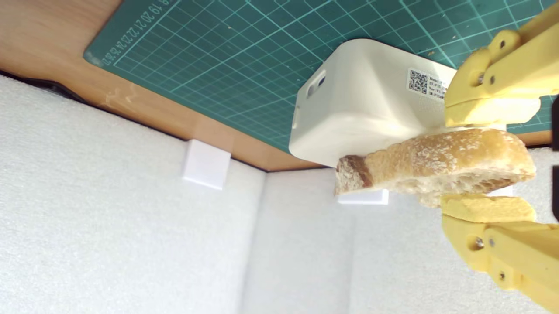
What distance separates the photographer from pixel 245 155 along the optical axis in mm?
567

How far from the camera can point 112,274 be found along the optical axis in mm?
447

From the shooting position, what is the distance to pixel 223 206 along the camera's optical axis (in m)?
0.57

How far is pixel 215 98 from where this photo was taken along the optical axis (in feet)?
1.17

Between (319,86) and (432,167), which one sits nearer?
(432,167)

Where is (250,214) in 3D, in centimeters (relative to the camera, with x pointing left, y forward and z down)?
(3.8, 61.3, 9.8)

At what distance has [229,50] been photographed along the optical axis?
0.872 ft

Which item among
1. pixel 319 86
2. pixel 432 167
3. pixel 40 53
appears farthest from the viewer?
pixel 40 53

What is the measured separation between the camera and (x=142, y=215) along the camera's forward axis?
479 millimetres

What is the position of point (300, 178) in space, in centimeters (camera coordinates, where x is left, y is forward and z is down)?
(-5.4, 57.5, 2.8)

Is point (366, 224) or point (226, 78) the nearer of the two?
point (226, 78)

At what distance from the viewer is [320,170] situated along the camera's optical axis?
0.55m

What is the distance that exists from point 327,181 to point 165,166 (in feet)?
0.85

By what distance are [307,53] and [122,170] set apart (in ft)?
1.10

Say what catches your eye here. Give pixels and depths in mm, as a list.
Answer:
- cream block (362, 104): 210 mm
- bread (437, 159): 195 mm

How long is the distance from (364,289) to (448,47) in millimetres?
315

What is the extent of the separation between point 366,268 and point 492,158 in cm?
28.8

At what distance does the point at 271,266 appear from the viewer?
558 mm
